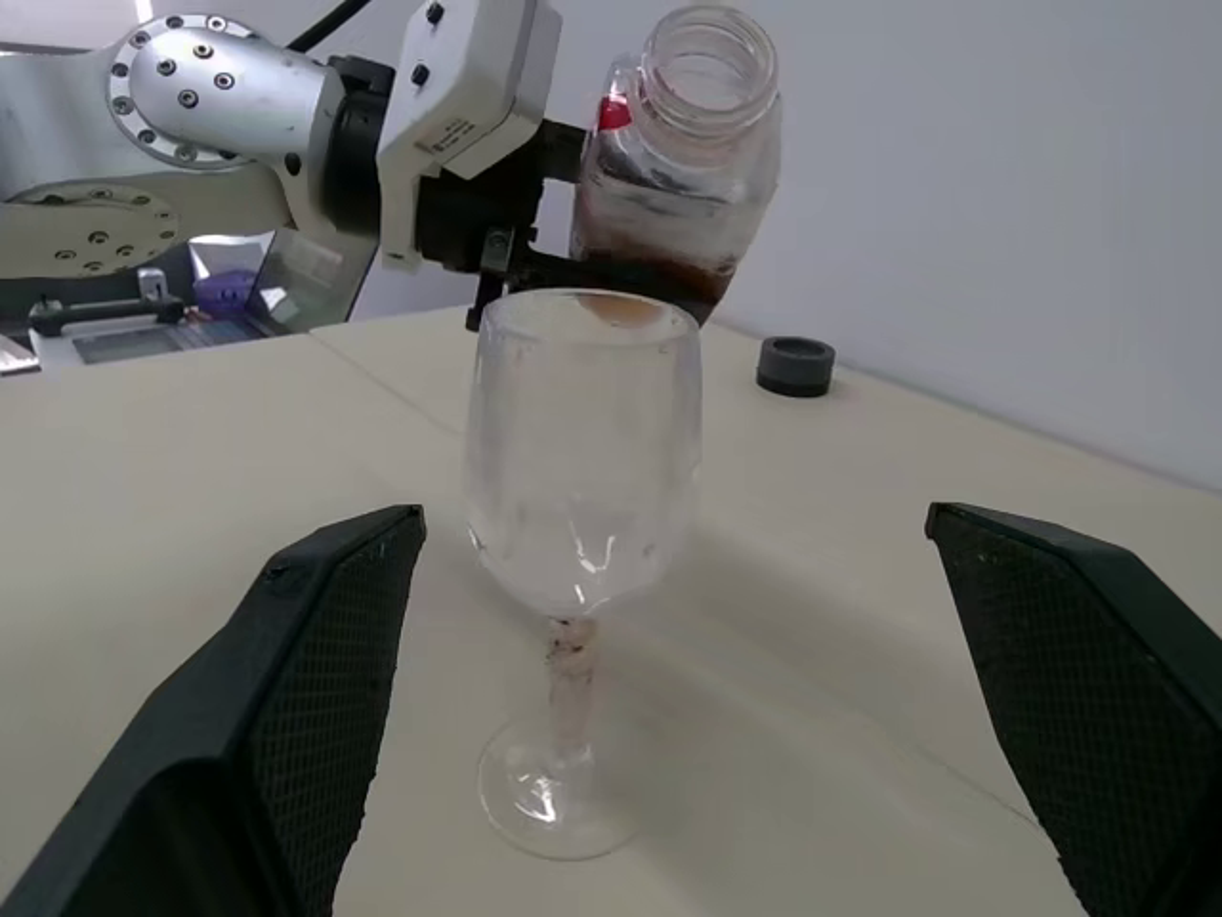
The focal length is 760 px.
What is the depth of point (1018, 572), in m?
0.082
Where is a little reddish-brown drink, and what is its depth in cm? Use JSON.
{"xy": [650, 247], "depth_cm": 22.2}
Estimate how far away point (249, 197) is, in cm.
25.2
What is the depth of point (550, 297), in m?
0.184
